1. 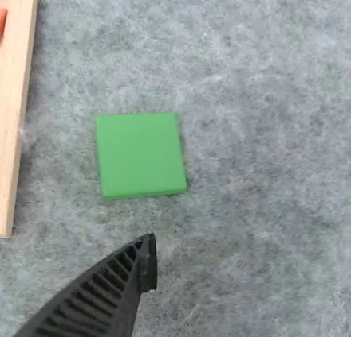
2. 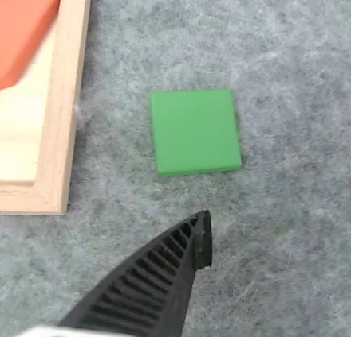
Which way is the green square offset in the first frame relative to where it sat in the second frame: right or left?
Left.
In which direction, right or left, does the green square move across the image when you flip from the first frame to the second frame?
Right.
